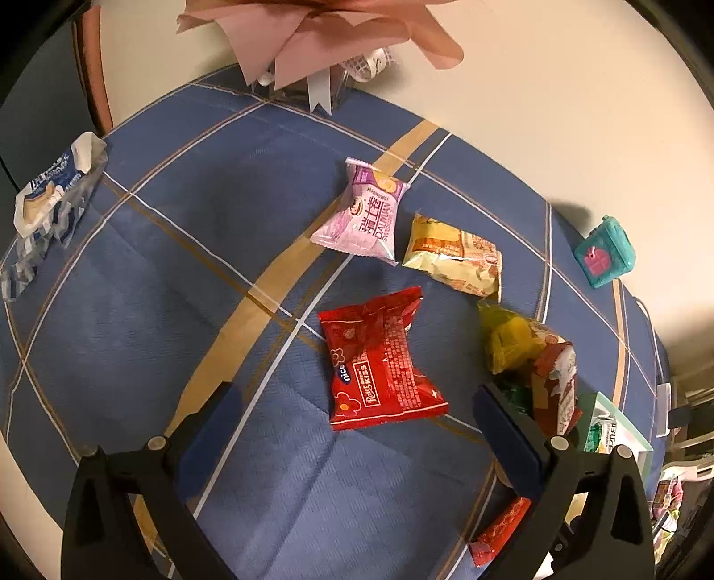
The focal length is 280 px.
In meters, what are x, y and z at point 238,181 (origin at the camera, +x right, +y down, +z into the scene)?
(-0.111, -0.120, 0.226)

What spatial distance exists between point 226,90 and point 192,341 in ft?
1.305

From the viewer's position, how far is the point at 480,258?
0.202 m

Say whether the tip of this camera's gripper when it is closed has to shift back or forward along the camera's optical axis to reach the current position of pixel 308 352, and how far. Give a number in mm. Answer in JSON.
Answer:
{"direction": "forward", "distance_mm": 52}

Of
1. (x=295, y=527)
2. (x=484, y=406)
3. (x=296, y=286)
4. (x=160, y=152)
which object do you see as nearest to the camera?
(x=484, y=406)

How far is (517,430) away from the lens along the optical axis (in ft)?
0.231

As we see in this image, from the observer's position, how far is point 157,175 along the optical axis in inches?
8.29

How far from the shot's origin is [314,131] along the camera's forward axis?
0.913ft

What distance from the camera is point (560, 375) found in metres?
0.145

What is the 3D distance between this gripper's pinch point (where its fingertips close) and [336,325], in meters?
0.054

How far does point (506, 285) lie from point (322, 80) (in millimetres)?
306

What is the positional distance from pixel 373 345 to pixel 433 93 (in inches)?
15.69

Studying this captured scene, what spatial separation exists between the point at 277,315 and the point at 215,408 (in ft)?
0.359

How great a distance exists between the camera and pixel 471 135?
1.118 ft

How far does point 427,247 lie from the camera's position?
0.198 m

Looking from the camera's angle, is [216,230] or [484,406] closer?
[484,406]

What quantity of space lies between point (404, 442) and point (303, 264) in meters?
0.151

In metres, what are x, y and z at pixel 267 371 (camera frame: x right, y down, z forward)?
(-0.058, 0.043, 0.171)

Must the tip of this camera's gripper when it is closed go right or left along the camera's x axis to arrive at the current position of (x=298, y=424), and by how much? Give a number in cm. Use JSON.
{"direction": "left", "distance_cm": 3.6}

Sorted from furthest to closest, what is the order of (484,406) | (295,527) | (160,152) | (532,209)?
(532,209) > (160,152) > (295,527) > (484,406)

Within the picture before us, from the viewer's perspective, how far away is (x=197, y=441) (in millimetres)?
66

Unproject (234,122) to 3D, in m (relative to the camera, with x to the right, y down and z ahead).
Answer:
(-0.152, -0.230, 0.263)

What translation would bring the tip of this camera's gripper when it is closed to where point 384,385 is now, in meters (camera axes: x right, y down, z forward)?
(0.017, 0.009, 0.018)

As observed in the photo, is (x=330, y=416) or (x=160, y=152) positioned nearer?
(x=330, y=416)

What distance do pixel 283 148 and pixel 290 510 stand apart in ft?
1.078

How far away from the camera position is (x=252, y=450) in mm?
149

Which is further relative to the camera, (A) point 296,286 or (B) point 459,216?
(B) point 459,216
